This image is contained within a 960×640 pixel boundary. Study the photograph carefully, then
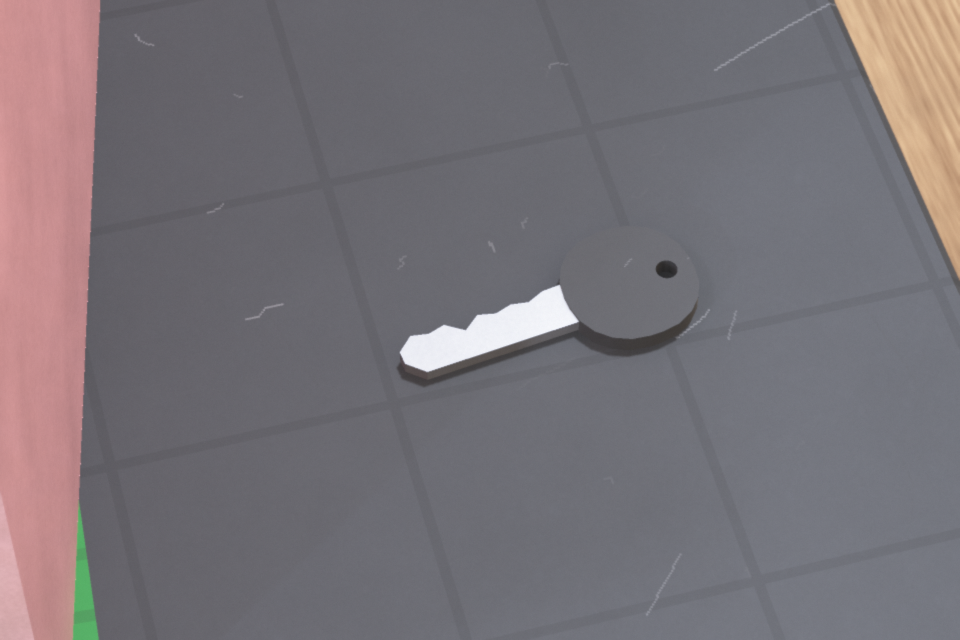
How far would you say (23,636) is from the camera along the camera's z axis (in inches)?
17.79

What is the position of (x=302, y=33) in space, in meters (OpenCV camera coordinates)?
(-0.034, -0.055, 0.583)

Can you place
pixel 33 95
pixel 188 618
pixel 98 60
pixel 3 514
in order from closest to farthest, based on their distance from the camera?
1. pixel 3 514
2. pixel 33 95
3. pixel 188 618
4. pixel 98 60

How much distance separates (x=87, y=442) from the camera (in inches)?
20.81

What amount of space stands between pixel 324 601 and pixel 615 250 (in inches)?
3.44

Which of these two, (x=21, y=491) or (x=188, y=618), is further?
(x=188, y=618)

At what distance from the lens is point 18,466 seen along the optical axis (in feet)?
1.442

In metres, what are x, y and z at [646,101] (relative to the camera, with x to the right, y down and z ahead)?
(0.031, -0.041, 0.574)

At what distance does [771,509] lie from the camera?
20.55 inches

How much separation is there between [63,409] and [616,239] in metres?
0.110

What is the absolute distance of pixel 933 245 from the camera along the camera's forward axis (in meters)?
0.555

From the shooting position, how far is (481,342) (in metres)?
0.538

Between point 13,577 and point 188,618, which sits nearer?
point 13,577

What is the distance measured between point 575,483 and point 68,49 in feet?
0.379

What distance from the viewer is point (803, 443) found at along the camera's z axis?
53.0cm

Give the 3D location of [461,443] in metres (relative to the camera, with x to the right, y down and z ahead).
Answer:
(-0.003, 0.022, 0.529)

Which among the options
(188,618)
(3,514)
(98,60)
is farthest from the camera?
(98,60)

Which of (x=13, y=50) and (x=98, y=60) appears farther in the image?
(x=98, y=60)

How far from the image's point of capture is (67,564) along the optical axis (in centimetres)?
50.1

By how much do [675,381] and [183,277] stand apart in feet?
0.299

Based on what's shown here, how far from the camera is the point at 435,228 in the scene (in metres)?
0.556

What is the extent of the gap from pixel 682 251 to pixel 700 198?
0.052 ft

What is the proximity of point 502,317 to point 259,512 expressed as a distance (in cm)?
5.7
